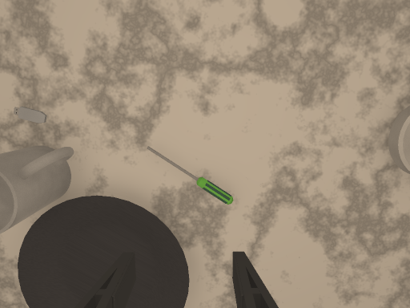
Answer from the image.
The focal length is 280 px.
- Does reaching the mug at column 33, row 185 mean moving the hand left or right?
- Left.
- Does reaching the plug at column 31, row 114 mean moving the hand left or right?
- Left.
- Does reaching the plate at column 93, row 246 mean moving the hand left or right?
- Left.
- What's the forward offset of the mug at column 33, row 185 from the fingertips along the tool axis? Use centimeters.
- 13.6 centimeters.
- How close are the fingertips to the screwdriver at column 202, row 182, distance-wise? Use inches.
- 7.5 inches.
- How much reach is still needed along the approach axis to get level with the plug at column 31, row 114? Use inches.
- 7.9 inches.
